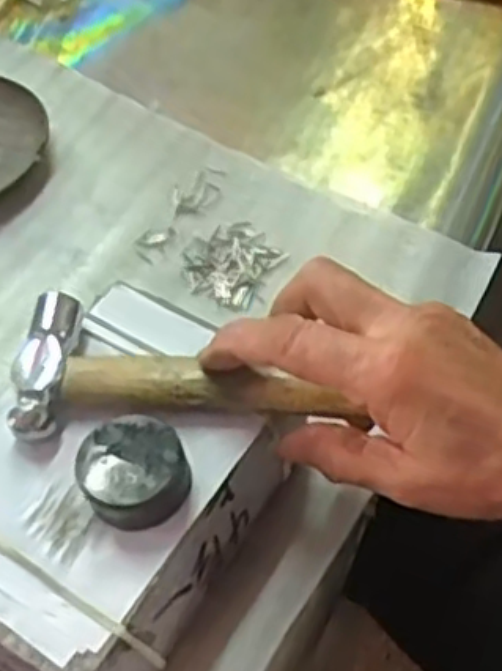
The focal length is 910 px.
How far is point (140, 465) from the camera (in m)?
0.32
